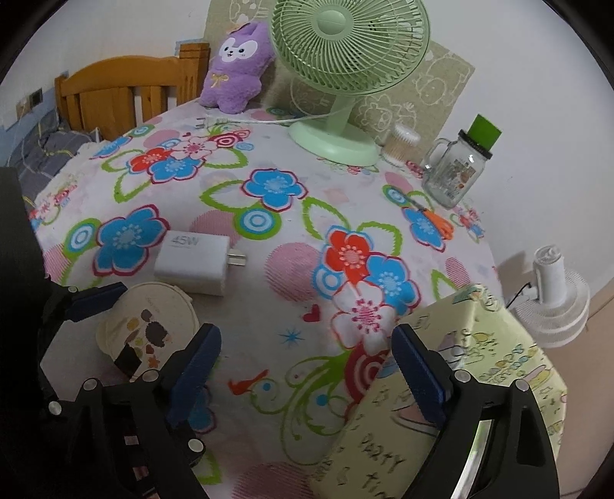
range to the point at (466, 203)	43.1 cm
the point at (140, 360) depth	11.6 cm
the point at (356, 423) depth (from camera)	12.7 cm
